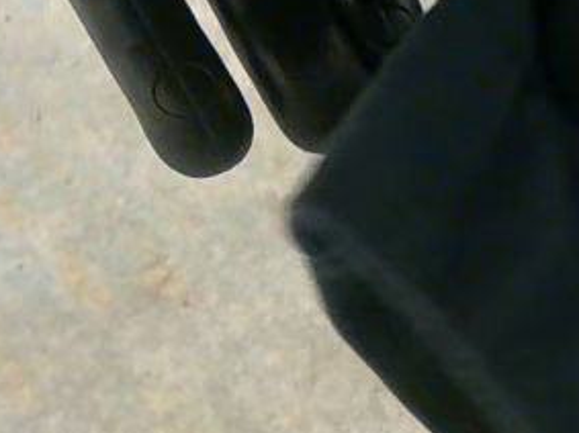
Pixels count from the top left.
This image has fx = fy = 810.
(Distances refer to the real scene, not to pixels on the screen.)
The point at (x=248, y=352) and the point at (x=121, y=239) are 0.147 m apart.
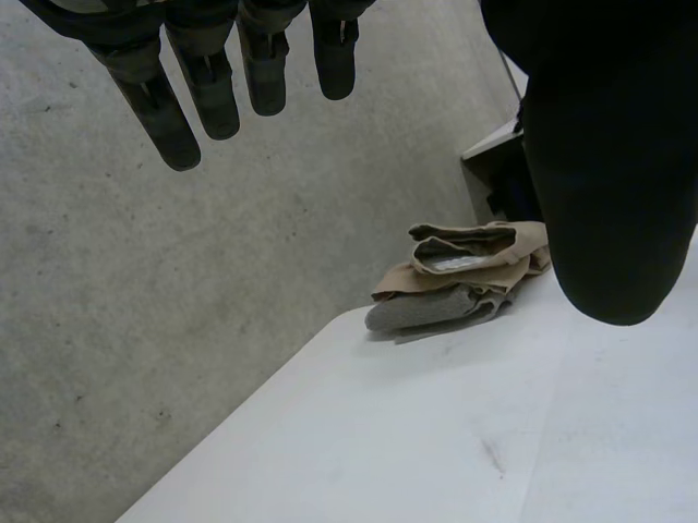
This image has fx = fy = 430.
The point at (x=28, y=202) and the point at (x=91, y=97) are 0.212 m apart.
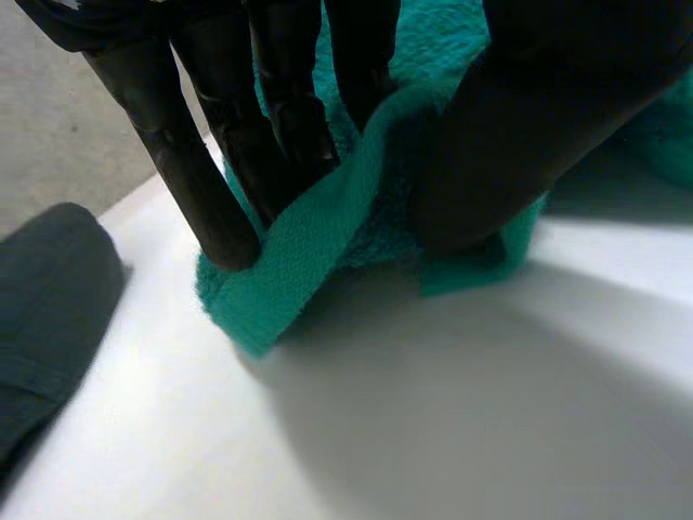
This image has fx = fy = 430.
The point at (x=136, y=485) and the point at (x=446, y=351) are 0.107 m apart.
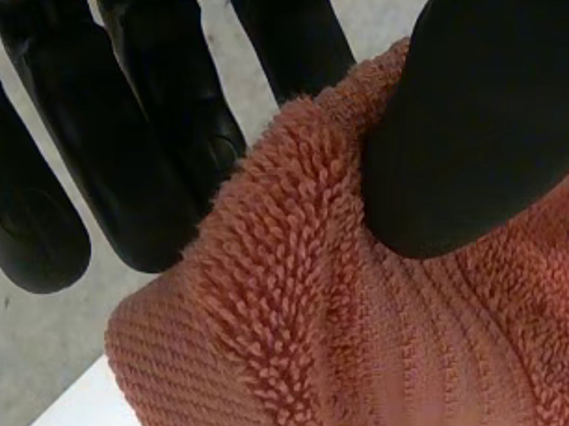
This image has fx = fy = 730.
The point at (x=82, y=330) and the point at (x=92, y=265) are 0.063 m apart.
